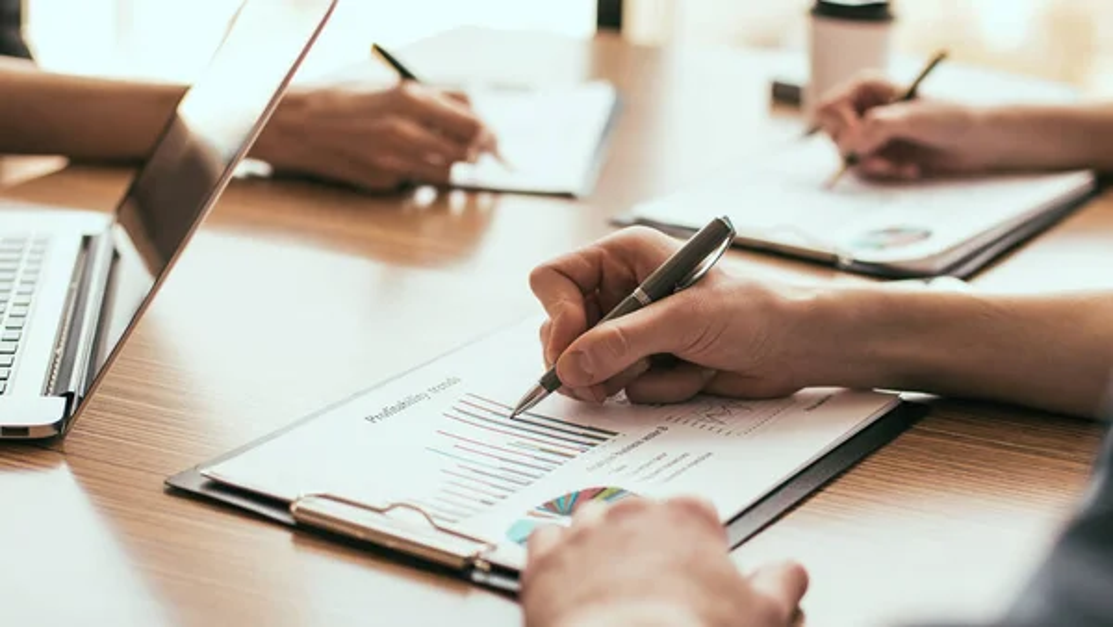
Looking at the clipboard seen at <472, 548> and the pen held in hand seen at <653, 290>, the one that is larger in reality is the clipboard.
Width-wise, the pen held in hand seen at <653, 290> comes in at 1 cm.
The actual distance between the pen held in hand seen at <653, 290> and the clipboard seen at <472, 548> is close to 20 cm.
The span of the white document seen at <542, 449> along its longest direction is 31 cm.
